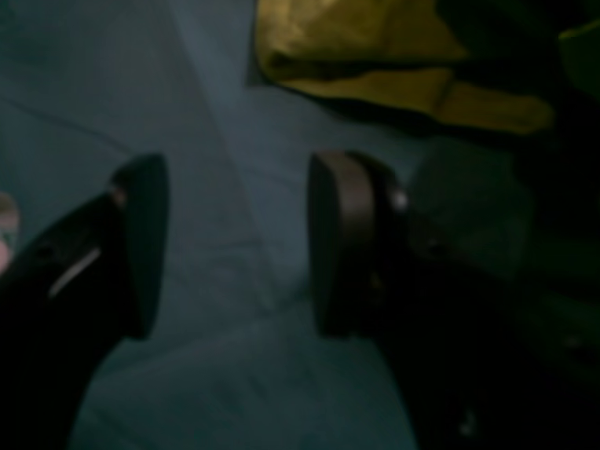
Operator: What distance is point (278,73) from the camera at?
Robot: Its depth is about 24.3 centimeters.
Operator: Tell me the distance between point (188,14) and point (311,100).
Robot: Somewhere around 9.9 centimeters.
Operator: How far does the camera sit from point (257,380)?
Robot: I'd say 22.2 centimeters.
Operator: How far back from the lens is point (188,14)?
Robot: 25.9 centimeters from the camera.
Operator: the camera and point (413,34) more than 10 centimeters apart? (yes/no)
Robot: Yes
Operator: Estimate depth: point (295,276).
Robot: 22.8 centimeters.
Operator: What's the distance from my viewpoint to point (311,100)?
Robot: About 24.1 centimeters.
